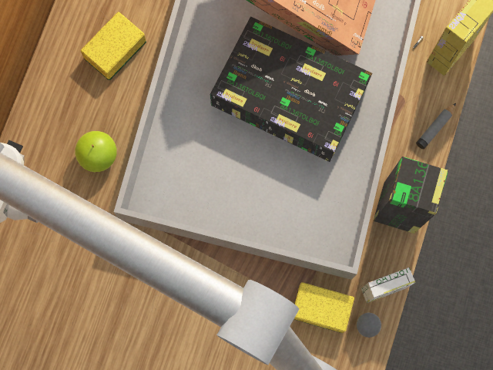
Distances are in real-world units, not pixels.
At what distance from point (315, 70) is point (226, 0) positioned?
223 mm

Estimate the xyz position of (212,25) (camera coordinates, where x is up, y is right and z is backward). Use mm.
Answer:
(278, -60, -1701)

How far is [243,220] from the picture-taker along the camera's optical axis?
64.11 inches

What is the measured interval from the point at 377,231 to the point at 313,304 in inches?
6.83

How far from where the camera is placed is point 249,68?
1.615 metres

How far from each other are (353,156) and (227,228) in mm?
247

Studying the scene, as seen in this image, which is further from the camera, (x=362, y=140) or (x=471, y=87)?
(x=471, y=87)

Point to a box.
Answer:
[410, 195]

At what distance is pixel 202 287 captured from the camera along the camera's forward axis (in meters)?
0.994

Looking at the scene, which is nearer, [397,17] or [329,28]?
[329,28]

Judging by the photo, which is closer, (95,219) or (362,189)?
(95,219)

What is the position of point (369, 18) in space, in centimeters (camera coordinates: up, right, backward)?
(28.3, 20.9, -165.6)

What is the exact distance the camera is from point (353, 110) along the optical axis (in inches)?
63.04

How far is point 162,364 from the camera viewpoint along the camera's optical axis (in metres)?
1.580

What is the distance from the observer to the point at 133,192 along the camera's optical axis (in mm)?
1637

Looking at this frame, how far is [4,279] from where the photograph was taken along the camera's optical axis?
1607mm

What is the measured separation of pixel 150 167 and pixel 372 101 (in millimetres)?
397

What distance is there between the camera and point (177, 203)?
1633mm
